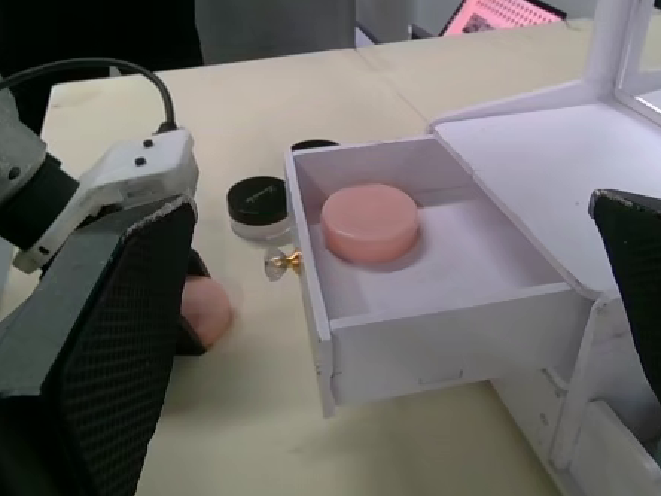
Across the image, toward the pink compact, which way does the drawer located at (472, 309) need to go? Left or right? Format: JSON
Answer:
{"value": "left"}
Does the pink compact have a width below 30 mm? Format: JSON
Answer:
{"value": false}
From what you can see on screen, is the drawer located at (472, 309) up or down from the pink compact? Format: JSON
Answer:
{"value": "down"}
